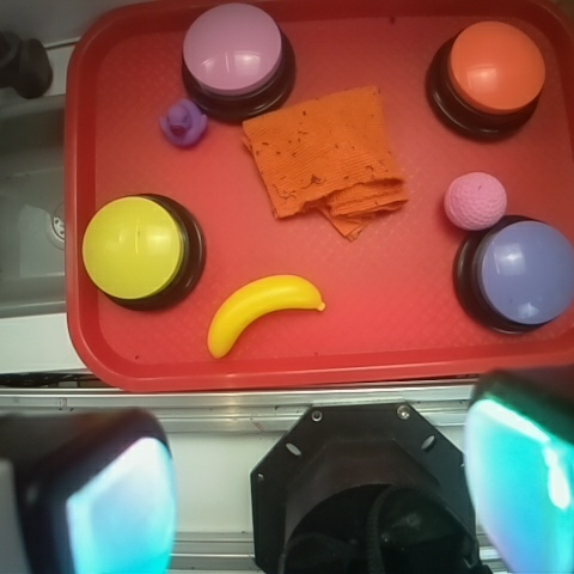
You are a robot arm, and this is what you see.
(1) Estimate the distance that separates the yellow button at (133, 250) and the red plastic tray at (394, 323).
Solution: 19 centimetres
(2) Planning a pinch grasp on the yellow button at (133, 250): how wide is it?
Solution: 7 centimetres
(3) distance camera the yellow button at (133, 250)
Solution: 26 centimetres
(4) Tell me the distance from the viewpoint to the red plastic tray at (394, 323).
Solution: 30 centimetres
